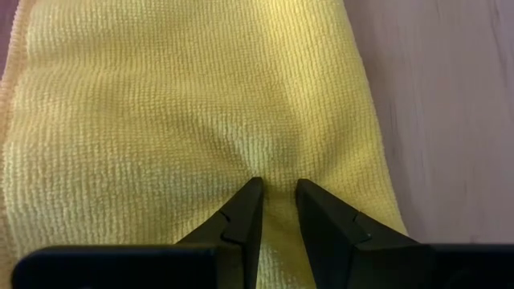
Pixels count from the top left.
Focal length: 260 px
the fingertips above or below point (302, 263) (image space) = Above.
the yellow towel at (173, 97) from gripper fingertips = 0.06 meters.
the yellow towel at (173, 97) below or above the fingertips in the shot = Above.
